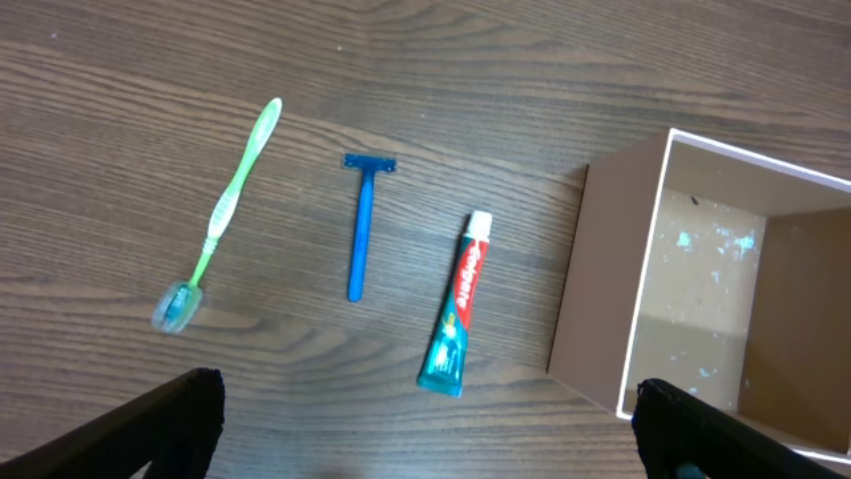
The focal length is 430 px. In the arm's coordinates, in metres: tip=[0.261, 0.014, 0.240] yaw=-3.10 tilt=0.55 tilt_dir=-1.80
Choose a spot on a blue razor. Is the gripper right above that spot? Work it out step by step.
Blue razor: pixel (370, 164)
Going straight down, the gripper lands at: (374, 306)
Gap right in the picture ≈ -0.005 m
Gap up in the picture ≈ 0.111 m
Picture right, in the arm's axes = (cos(yaw), sin(yaw)) = (cos(-3.10), sin(-3.10)) = (-0.999, -0.042)
Picture up, in the arm's axes = (-sin(yaw), cos(yaw)) = (0.042, -0.999)
Move = gap right × picture right + gap up × picture up = -0.005 × (-0.999, -0.042) + 0.111 × (0.042, -0.999) = (0.010, -0.111) m
New position = tip + move = (0.261, 0.014) + (0.010, -0.111) = (0.271, -0.097) m
Distance to move = √(0.010² + (-0.111)²) = 0.111 m
Lined up (within 0.02 m)? 0.111 ≥ 0.02, so no
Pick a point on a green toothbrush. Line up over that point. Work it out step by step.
Green toothbrush: pixel (178, 305)
Going straight down, the gripper lands at: (374, 306)
Gap right in the picture ≈ -0.137 m
Gap up in the picture ≈ 0.004 m
Picture right, in the arm's axes = (cos(yaw), sin(yaw)) = (cos(-3.10), sin(-3.10)) = (-0.999, -0.042)
Picture up, in the arm's axes = (-sin(yaw), cos(yaw)) = (0.042, -0.999)
Move = gap right × picture right + gap up × picture up = -0.137 × (-0.999, -0.042) + 0.004 × (0.042, -0.999) = (0.137, 0.002) m
New position = tip + move = (0.261, 0.014) + (0.137, 0.002) = (0.398, 0.016) m
Distance to move = √(0.137² + 0.002²) = 0.137 m
Lined up to begin with (within 0.02 m)? 0.137 ≥ 0.02, so no
